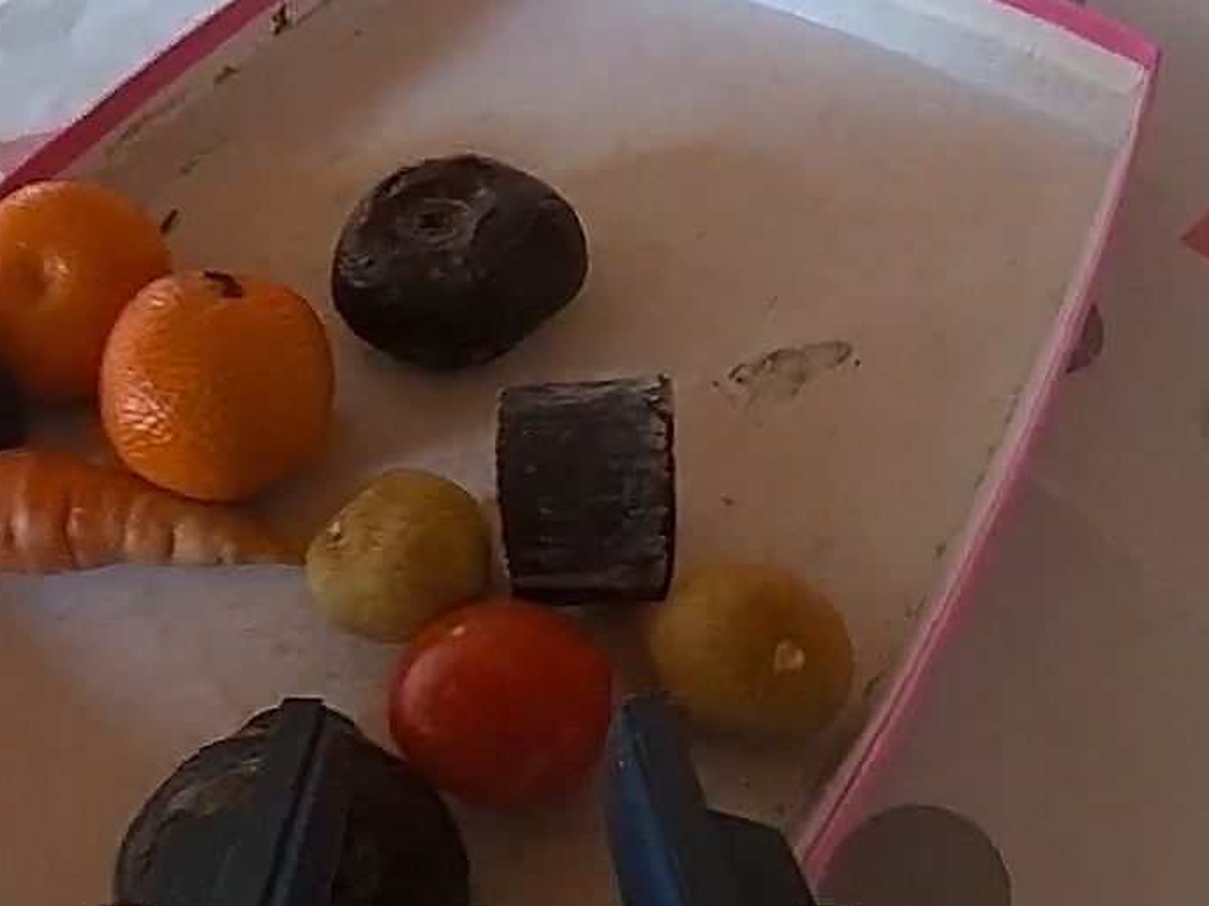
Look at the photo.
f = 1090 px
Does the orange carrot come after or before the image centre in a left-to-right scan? Before
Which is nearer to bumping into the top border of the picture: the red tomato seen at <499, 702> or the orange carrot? The orange carrot
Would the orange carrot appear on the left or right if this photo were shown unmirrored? Left
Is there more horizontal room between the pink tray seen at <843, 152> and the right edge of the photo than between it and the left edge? No
